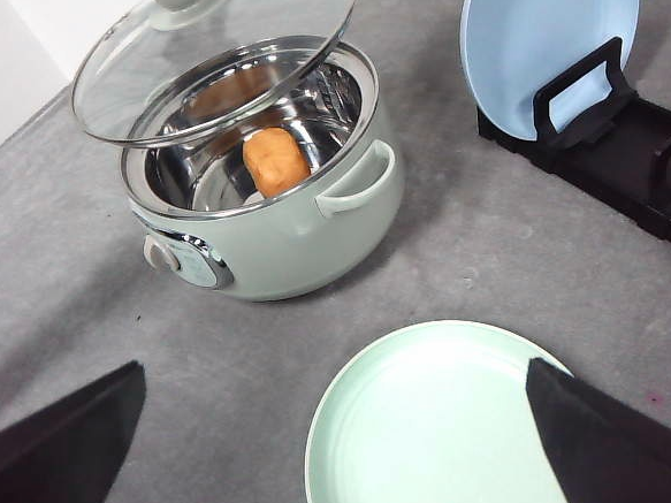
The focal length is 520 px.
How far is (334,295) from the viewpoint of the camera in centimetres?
47.8

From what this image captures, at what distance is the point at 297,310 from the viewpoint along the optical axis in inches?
18.87

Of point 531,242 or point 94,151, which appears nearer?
point 531,242

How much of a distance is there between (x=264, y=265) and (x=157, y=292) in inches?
6.99

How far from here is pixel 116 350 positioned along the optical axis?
0.507m

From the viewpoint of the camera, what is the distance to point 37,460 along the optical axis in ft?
0.255

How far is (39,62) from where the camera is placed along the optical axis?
1.470 m

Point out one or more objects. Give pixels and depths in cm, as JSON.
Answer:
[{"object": "green plate", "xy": [441, 432], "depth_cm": 37.2}, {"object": "potato", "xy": [276, 162], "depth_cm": 46.7}]

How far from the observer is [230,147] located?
1.756 ft

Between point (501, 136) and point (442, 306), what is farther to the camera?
point (501, 136)

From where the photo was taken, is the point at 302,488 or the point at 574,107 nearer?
the point at 302,488

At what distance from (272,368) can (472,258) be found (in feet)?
0.659

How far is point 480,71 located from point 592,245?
0.177 metres

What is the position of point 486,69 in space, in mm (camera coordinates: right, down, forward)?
(134, -162, 464)

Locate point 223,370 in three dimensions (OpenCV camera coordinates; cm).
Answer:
(-9.9, 10.5, 46.2)

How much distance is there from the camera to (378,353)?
1.341ft

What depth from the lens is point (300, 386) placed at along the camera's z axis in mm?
432
